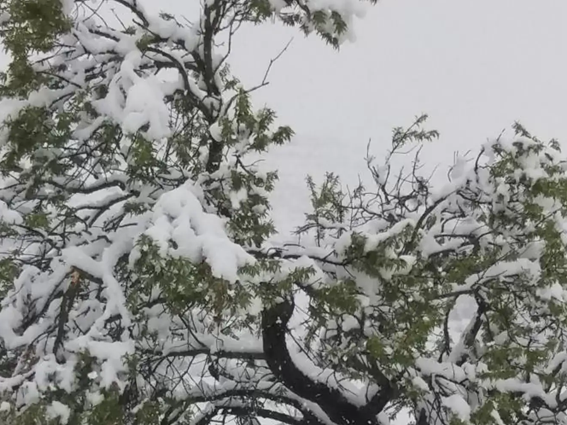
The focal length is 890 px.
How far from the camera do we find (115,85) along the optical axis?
5923mm

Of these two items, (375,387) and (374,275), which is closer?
(374,275)

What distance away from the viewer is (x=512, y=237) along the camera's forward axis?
6742mm

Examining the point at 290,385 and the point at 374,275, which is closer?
the point at 374,275

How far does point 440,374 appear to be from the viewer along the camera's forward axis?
6183 millimetres

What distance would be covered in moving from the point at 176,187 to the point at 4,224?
3.81 ft

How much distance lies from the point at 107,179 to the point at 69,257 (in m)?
0.92

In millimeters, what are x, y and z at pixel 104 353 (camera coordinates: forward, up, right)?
(5077, -801, -1014)

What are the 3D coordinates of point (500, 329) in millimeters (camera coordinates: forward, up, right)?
(6938, -929, 1728)

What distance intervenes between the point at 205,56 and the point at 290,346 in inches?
96.1

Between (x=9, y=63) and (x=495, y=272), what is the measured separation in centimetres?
366

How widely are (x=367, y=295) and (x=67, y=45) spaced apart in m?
2.59

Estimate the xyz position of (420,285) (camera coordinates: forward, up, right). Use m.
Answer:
(6.09, -0.50, 0.95)

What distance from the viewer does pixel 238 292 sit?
4985 mm

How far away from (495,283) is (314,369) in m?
1.63

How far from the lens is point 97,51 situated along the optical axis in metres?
6.23

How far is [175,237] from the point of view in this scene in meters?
4.77

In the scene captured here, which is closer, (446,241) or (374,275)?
(374,275)

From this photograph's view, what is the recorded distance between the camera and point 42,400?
4963 mm

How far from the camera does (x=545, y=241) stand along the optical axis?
6554 mm

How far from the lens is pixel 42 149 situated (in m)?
6.02
